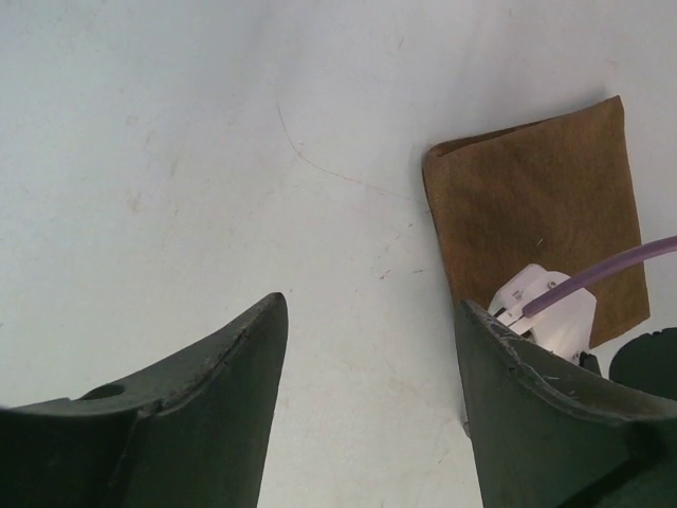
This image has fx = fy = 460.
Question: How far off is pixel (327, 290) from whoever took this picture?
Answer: approx. 327 mm

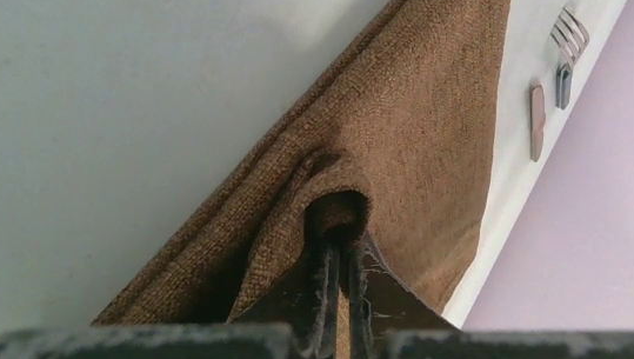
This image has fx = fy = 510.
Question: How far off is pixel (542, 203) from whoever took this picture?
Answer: approx. 709 mm

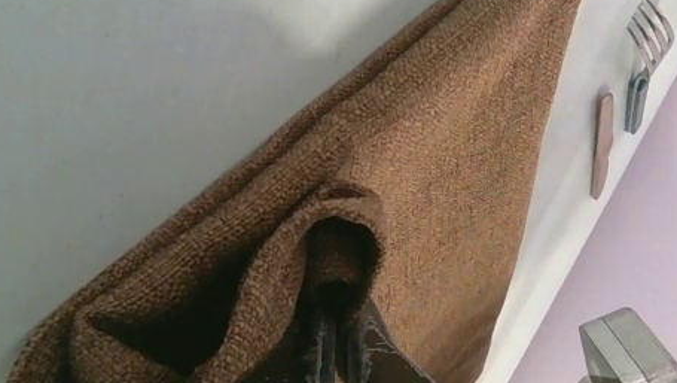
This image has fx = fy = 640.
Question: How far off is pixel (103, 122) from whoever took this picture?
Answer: approx. 84 mm

